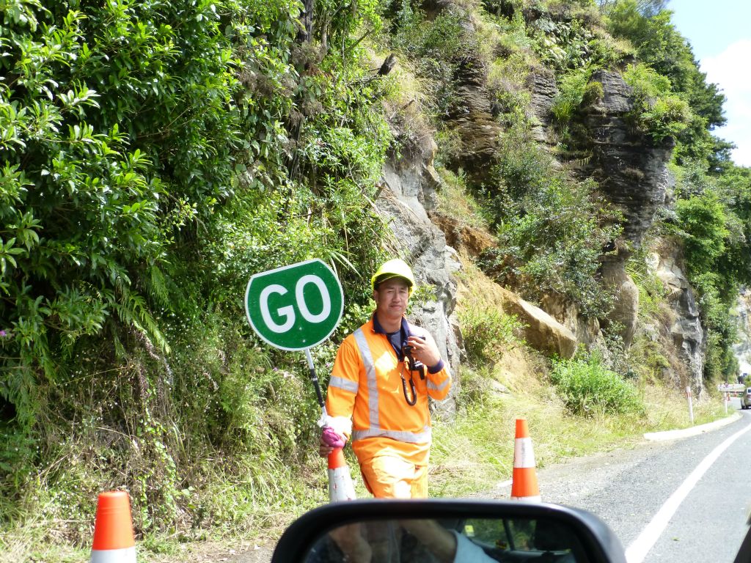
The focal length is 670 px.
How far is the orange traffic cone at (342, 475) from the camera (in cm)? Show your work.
Opposite edges: (336, 448), (343, 501)
Physical size ≈ 33.3 cm
Size in the image = sqrt((343 - 336)^2 + (501 - 448)^2) = 53 px
Distance from the camera = focal length * physical size / size in the image = 670 * 33.3 / 53 = 421.0 cm
